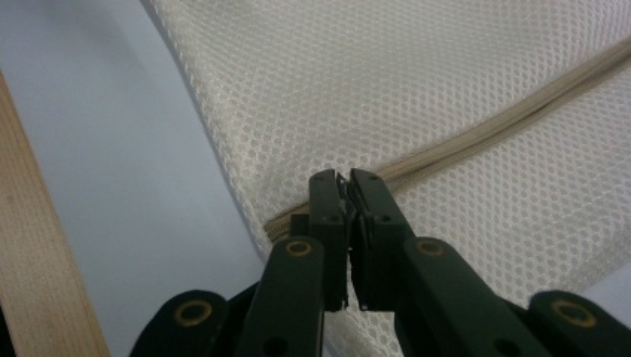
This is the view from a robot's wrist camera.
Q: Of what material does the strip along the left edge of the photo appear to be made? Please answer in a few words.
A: Light-coloured wood or wood-effect material
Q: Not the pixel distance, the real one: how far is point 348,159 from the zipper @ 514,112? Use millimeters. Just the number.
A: 80
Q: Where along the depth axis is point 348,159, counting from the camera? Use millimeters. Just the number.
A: 125
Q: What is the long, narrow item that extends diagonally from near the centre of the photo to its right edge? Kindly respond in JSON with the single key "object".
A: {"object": "beige zipper"}
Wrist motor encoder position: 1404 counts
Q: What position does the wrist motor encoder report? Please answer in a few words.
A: 1404 counts
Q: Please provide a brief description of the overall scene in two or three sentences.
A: A black gripper with several bronze-coloured ring-like joints extends from the bottom of the view towards a white mesh fabric item with a beige zipper. The fabric rests on a plain, pale surface. A strip with a light wood appearance is visible along the left edge.
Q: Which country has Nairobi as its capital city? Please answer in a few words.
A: Kenya
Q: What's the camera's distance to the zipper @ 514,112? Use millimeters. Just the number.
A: 143
